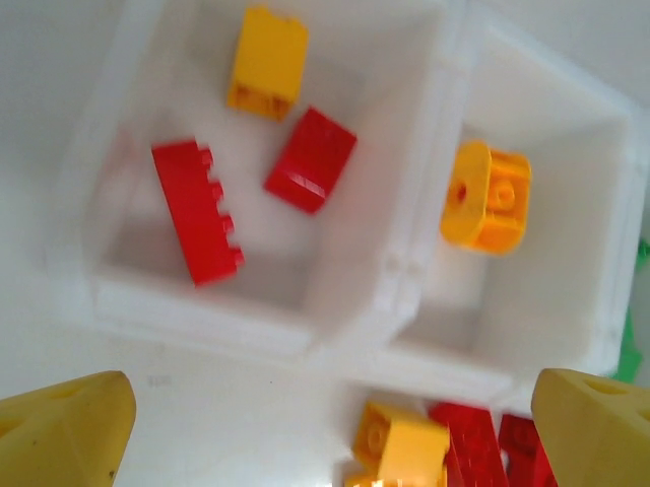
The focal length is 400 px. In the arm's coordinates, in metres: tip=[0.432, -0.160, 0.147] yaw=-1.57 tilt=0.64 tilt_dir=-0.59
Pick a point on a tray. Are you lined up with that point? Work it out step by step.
Tray: at (203, 319)
Spot straight below the gripper: (256, 336)
Offset right in the picture ≈ -0.023 m
Offset up in the picture ≈ 0.009 m
Picture right, in the arm's axes = (cos(yaw), sin(yaw)) = (cos(-1.57), sin(-1.57)) = (0.001, -1.000)
Picture up, in the arm's axes = (-sin(yaw), cos(yaw)) = (1.000, 0.001)
Move = offset right × picture right + offset up × picture up = -0.023 × (0.001, -1.000) + 0.009 × (1.000, 0.001) = (0.009, 0.023) m
New position = tip + move = (0.432, -0.160) + (0.009, 0.023) = (0.441, -0.137) m
Distance to move = √(0.009² + 0.023²) = 0.025 m
Lined up (within 0.02 m)? 0.025 ≥ 0.02, so no
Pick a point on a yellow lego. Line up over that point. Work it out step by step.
Yellow lego: at (267, 61)
Spot straight below the gripper: (256, 336)
Offset right in the picture ≈ 0.006 m
Offset up in the picture ≈ 0.127 m
Picture right, in the arm's axes = (cos(yaw), sin(yaw)) = (cos(-1.57), sin(-1.57)) = (0.001, -1.000)
Picture up, in the arm's axes = (-sin(yaw), cos(yaw)) = (1.000, 0.001)
Move = offset right × picture right + offset up × picture up = 0.006 × (0.001, -1.000) + 0.127 × (1.000, 0.001) = (0.127, -0.006) m
New position = tip + move = (0.432, -0.160) + (0.127, -0.006) = (0.559, -0.166) m
Distance to move = √(0.127² + (-0.006)²) = 0.127 m
Lined up to begin with (within 0.02 m)? 0.127 ≥ 0.02, so no
